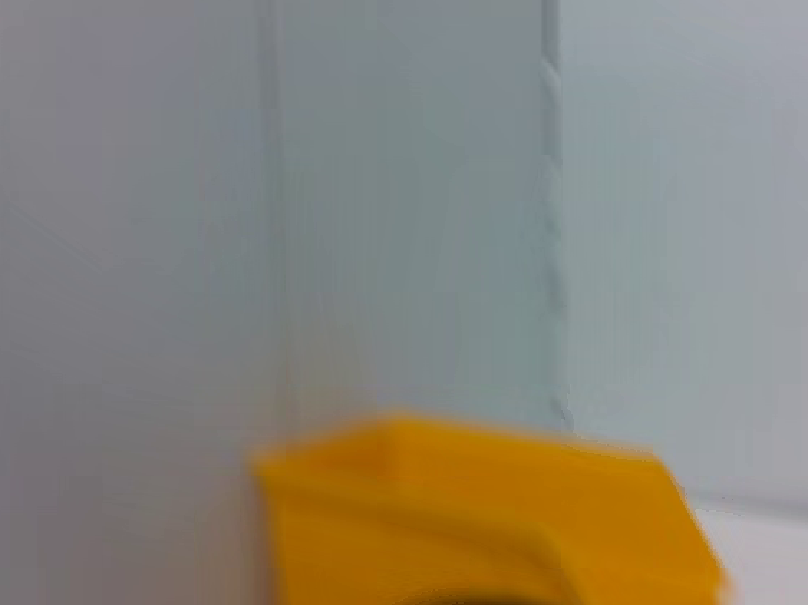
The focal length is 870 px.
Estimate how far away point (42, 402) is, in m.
0.391
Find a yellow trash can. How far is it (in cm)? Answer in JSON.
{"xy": [398, 512], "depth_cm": 43.3}
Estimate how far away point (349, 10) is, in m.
0.583
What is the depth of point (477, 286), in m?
0.743
